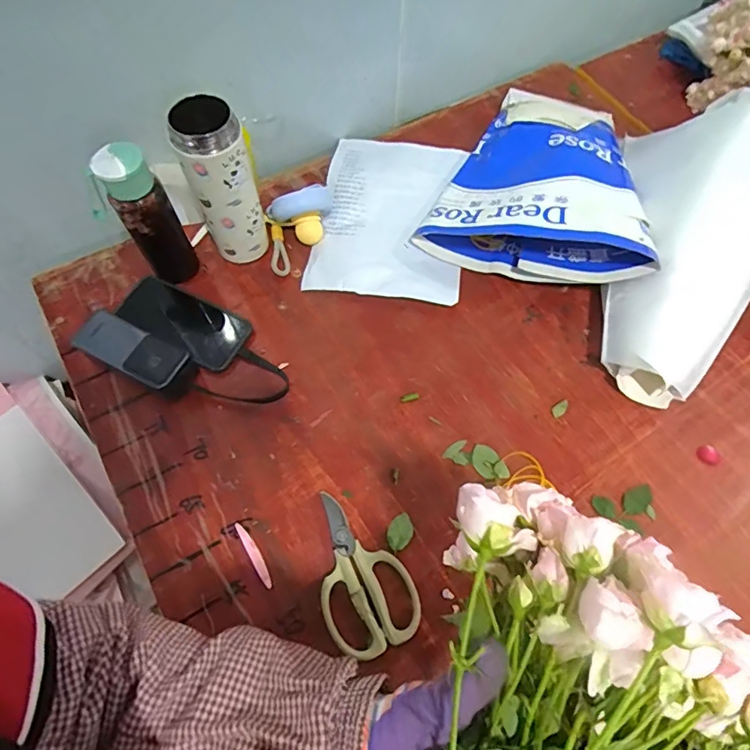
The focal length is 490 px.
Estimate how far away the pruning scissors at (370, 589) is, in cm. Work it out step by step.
Opposite edges: (320, 492), (398, 646)
Physical span across the line of sight ≈ 17.4 cm
Span in pixels = √((398 − 320)² + (646 − 492)²) = 173 px
Distance from the camera = focal length × physical span ÷ span in pixels = 490 × 17.4 ÷ 173 = 49.3 cm
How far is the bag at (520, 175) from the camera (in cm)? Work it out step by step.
Opposite edges: (411, 241), (653, 241)
Physical span across the line of sight ≈ 33.8 cm
Span in pixels = 653 − 411 = 242 px
Distance from the camera = focal length × physical span ÷ span in pixels = 490 × 33.8 ÷ 242 = 68.4 cm
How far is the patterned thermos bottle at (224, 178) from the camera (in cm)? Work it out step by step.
Opposite edges: (188, 96), (258, 259)
Physical span across the line of sight ≈ 21.1 cm
Span in pixels = √((258 − 188)² + (259 − 96)²) = 177 px
Distance from the camera = focal length × physical span ÷ span in pixels = 490 × 21.1 ÷ 177 = 58.4 cm
